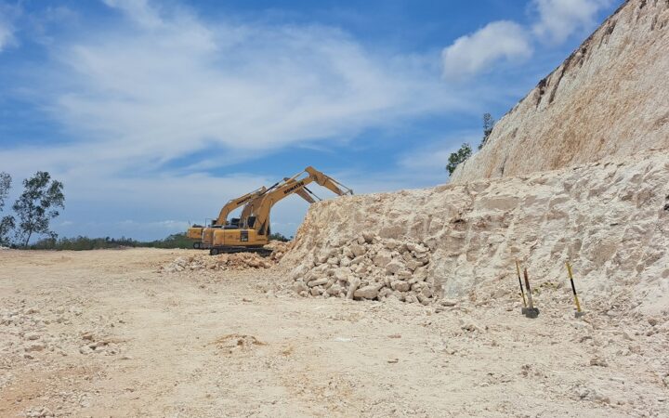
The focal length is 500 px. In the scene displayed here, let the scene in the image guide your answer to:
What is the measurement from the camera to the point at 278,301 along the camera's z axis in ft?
36.6

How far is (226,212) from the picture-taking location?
2131 centimetres

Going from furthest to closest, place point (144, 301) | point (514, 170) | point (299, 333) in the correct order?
point (514, 170)
point (144, 301)
point (299, 333)

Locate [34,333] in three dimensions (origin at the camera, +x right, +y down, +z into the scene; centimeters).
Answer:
(-445, 184, 738)

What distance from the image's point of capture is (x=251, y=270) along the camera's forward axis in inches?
663

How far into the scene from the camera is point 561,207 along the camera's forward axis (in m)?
9.63

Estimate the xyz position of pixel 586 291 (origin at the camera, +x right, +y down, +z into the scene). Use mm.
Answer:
(4050, 1320, 7973)

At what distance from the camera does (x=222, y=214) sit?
21234 millimetres

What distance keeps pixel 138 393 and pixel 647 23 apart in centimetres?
1590

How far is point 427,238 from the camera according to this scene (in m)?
11.9

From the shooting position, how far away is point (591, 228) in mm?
8758

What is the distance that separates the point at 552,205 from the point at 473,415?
650 centimetres

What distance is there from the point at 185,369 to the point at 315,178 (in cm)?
1451

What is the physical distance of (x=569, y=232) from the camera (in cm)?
919

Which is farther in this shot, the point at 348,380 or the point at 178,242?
the point at 178,242

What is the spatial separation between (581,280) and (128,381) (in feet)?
22.9

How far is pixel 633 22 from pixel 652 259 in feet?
34.7

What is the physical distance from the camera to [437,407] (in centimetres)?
467

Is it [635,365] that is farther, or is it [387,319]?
[387,319]

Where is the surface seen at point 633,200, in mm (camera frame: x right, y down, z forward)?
(5043, -149, 8383)

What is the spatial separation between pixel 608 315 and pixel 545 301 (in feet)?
3.74

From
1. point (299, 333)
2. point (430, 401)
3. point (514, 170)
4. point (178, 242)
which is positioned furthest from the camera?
point (178, 242)

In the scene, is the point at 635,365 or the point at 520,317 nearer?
the point at 635,365
